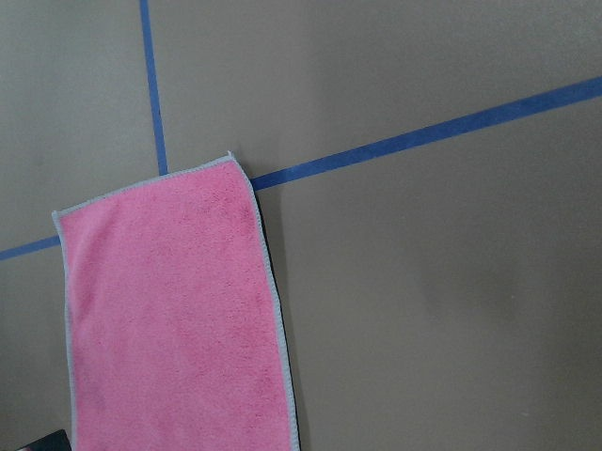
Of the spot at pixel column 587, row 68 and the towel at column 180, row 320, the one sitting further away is the towel at column 180, row 320.
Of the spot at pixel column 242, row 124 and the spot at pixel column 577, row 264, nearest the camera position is the spot at pixel column 577, row 264.
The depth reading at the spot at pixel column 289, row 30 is 319mm.
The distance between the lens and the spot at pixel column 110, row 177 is 409mm.
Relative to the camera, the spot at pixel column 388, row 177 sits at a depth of 278mm.
